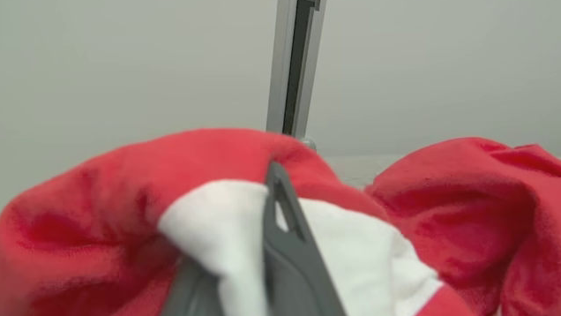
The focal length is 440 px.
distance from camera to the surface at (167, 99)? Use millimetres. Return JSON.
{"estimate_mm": 695}
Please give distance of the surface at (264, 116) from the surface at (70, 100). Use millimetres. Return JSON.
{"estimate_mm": 314}
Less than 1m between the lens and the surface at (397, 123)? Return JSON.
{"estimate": true}
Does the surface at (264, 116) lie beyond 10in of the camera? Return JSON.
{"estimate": true}
